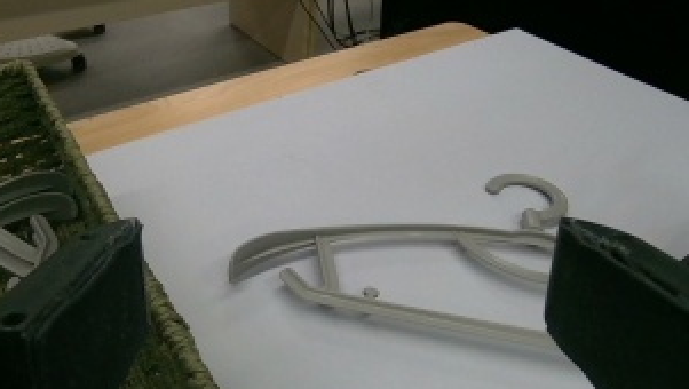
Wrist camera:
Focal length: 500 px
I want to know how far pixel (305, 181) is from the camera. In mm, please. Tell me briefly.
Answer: Close to 415 millimeters.
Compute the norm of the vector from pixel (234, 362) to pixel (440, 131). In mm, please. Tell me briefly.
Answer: The distance is about 315 millimeters.
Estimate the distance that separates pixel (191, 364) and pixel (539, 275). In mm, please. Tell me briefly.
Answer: About 278 millimeters.
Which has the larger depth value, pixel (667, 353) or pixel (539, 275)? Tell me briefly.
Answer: My answer is pixel (539, 275).
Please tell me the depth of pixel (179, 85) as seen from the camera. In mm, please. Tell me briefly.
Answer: That's 1690 millimeters.
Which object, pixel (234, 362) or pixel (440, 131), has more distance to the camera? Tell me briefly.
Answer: That's pixel (440, 131).
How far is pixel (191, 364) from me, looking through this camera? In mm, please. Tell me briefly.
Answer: 147 millimeters.
